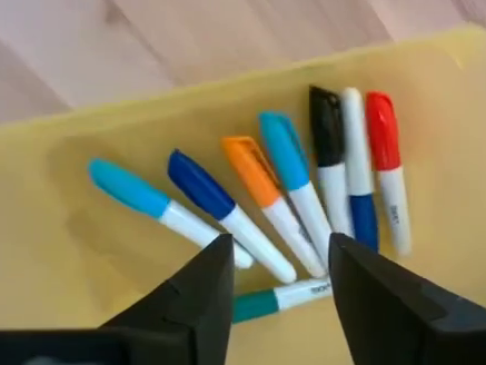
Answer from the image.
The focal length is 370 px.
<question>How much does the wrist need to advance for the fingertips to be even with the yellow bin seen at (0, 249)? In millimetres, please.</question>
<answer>60</answer>
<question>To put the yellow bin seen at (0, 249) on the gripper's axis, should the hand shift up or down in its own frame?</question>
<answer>down</answer>
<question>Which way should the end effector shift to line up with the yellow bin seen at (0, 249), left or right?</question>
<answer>left</answer>
